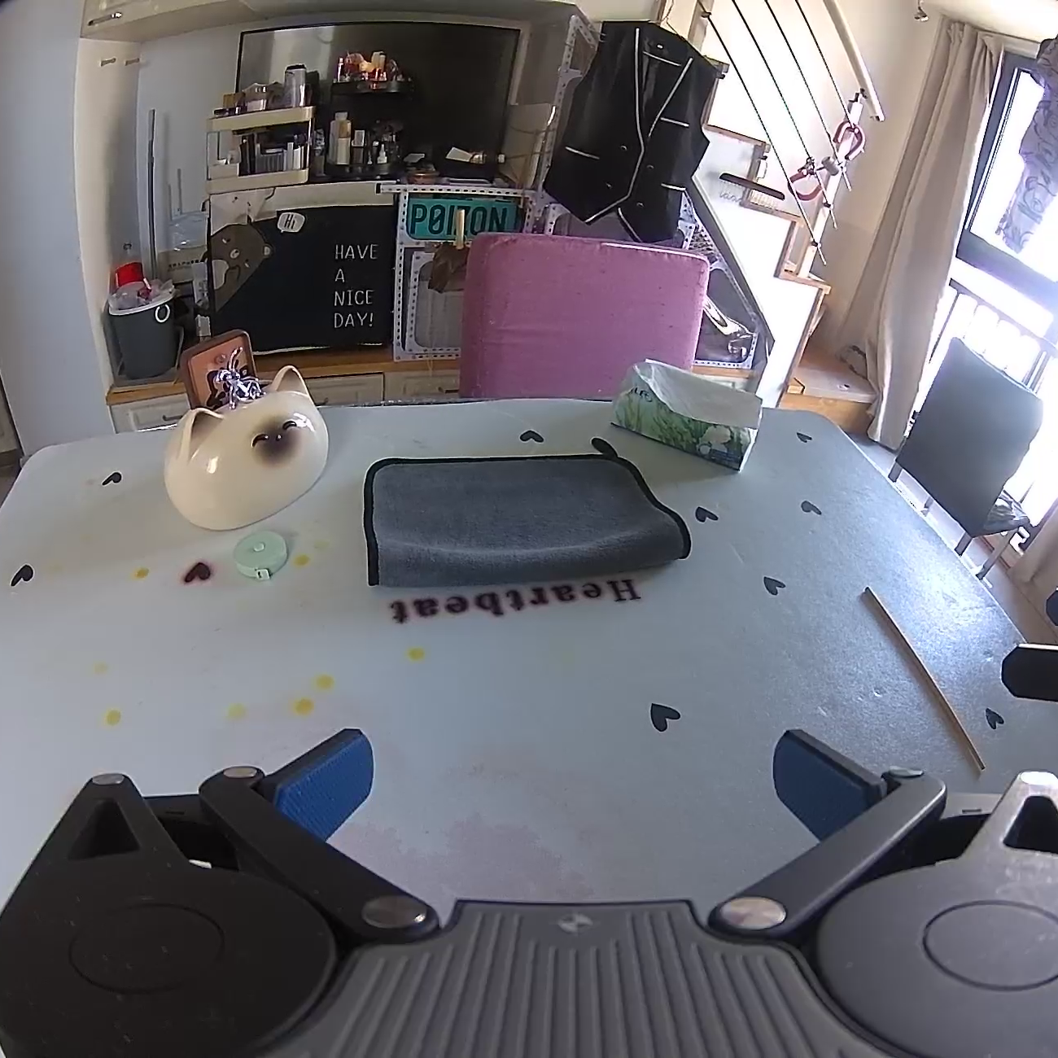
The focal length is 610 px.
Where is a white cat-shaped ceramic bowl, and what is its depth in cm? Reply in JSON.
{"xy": [238, 465], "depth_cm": 48.2}
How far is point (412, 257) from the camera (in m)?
1.584
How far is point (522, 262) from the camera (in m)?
1.495
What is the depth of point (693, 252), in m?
1.793
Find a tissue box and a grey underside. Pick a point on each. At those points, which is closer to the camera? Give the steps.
Tissue box: pixel (689, 413), depth ≈ 69.2 cm
Grey underside: pixel (450, 523), depth ≈ 55.5 cm
Depths: 55.5 < 69.2
Answer: grey underside
